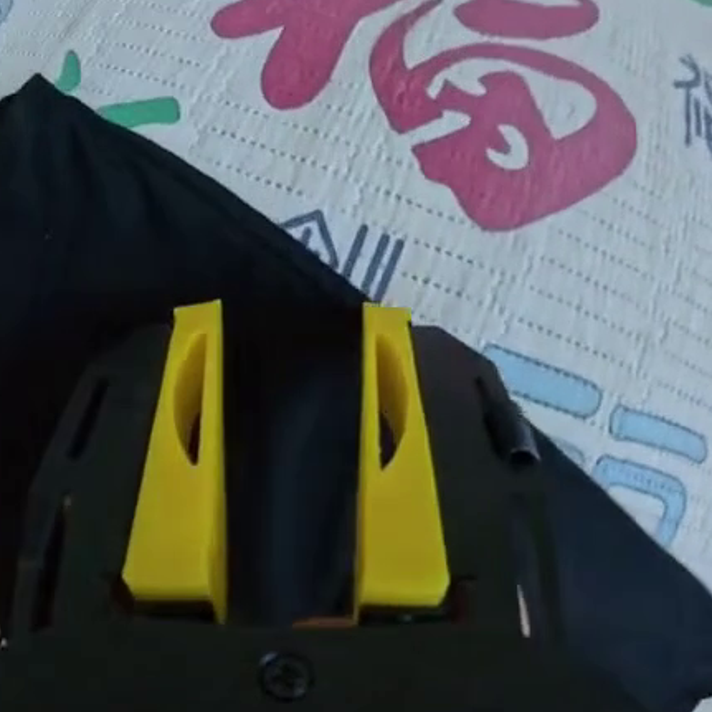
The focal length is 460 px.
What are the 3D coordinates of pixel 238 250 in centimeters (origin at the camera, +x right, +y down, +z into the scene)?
(-4.5, -4.1, 17.1)

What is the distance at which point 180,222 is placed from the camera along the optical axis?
0.169 metres

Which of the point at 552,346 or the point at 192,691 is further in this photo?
the point at 552,346

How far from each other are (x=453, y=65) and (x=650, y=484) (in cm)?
20.8

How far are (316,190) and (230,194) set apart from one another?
3.4 centimetres

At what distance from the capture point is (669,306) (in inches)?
7.45

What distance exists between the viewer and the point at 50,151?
0.164m

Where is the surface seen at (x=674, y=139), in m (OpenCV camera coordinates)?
(0.170, -0.106, 0.195)

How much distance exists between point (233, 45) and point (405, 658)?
227mm

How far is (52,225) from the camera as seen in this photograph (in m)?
0.164

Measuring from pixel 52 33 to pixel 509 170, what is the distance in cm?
24.2

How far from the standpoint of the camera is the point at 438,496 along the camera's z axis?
76 mm

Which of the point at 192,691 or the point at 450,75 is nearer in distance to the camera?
the point at 192,691

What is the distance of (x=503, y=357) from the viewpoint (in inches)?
6.93

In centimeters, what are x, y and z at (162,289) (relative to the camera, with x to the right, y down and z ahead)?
(-7.5, -2.5, 16.7)

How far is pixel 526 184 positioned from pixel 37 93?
0.232 meters

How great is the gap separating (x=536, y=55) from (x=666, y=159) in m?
0.083

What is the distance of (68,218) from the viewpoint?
16.5 cm

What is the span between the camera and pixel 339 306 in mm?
171

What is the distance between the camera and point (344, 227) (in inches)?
6.96
